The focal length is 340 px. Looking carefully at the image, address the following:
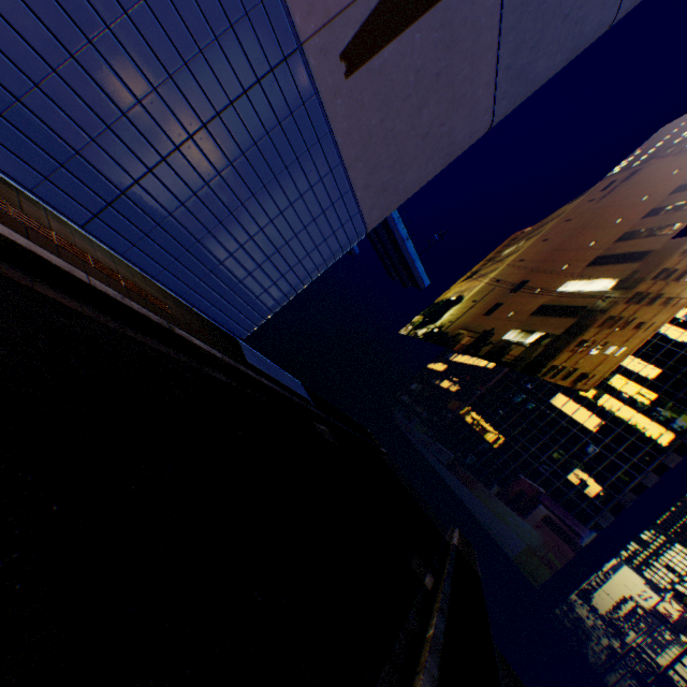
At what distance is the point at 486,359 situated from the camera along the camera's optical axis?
1126 inches

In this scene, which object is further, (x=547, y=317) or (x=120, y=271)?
(x=547, y=317)

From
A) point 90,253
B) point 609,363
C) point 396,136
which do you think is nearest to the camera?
point 90,253

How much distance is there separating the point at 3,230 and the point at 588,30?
1353cm

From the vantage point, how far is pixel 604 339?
20969 mm

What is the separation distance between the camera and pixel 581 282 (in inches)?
1107

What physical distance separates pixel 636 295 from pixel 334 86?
25.0m

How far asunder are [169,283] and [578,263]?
3521cm

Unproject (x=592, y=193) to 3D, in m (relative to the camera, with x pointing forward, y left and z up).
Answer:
(43.56, -31.51, 18.99)

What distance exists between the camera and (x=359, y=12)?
5645mm

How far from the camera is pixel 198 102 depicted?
203 inches

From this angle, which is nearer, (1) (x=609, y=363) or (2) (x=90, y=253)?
(2) (x=90, y=253)

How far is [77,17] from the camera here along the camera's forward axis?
13.0ft

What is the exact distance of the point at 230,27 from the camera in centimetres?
480

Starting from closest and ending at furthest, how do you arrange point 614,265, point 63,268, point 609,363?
point 63,268
point 609,363
point 614,265

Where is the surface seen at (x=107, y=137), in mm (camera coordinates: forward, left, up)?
(4828, 3312, 2889)

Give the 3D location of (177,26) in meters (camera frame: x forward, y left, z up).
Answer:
(4.49, 2.17, 4.14)

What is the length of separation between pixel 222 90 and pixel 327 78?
6.36 feet

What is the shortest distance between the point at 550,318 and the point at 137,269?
94.6ft

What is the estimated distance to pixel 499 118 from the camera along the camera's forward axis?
31.0ft

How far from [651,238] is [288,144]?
3197cm

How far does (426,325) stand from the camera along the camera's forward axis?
46156 mm
